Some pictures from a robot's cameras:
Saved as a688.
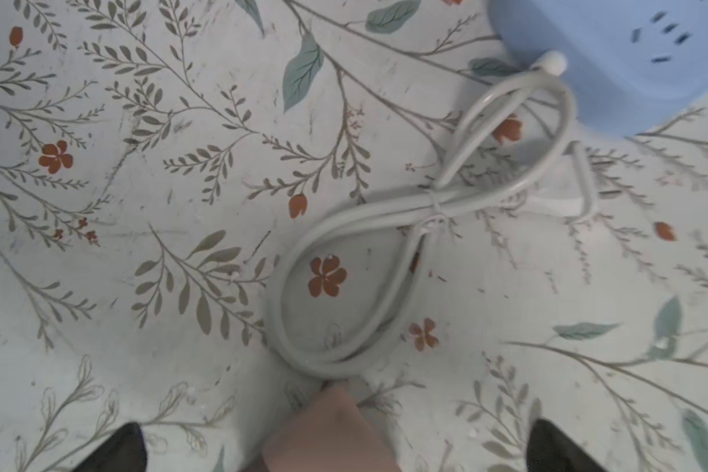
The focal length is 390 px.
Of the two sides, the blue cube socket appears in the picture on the right.
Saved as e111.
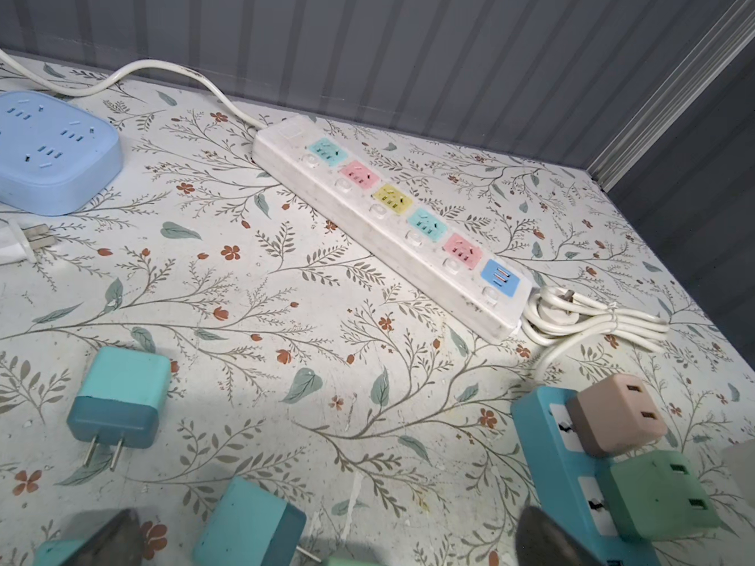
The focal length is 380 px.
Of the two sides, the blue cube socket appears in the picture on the left.
